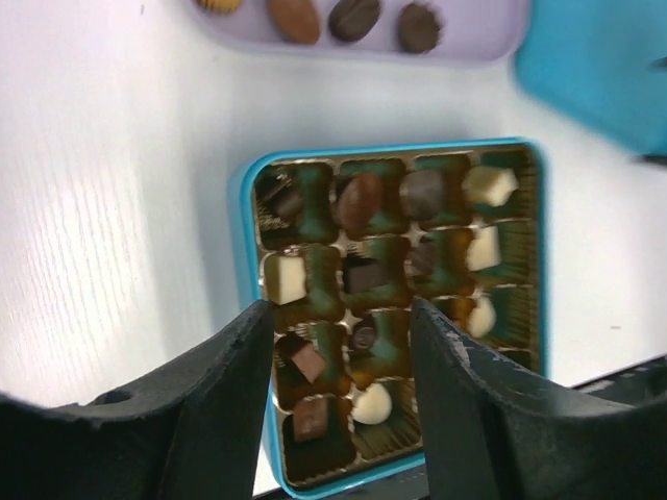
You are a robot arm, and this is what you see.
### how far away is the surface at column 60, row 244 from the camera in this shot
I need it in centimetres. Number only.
23.4

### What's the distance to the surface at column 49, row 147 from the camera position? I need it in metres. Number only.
0.227

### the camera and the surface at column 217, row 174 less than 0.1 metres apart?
No.

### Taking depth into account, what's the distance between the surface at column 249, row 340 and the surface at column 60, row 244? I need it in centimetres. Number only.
17.5

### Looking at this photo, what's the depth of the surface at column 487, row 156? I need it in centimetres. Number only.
26.7

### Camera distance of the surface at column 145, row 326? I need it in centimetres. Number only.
25.3

